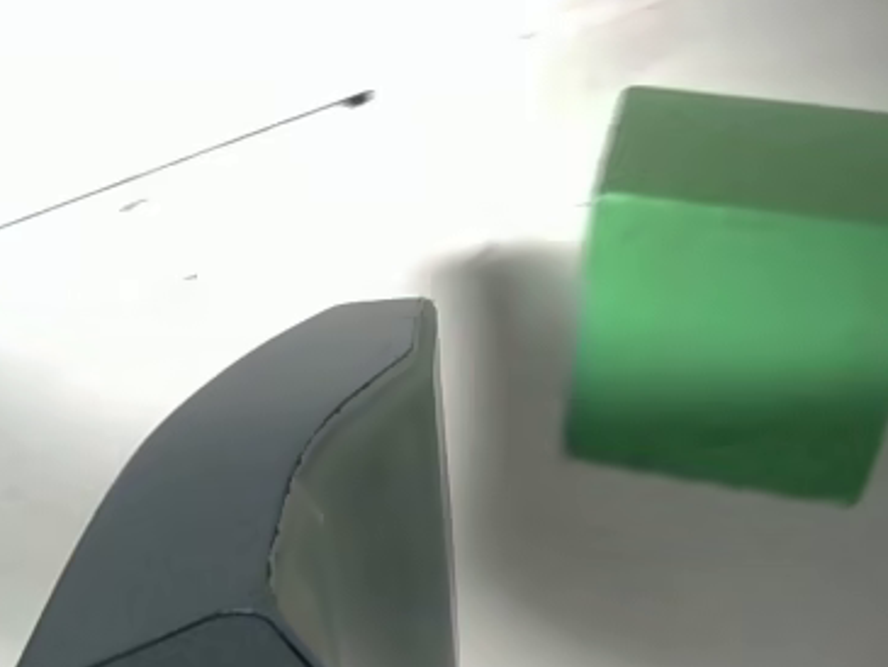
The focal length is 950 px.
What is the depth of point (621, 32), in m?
0.135
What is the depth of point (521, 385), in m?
0.174
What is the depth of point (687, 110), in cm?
13.0
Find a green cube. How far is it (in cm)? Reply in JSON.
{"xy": [762, 295], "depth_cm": 10.8}
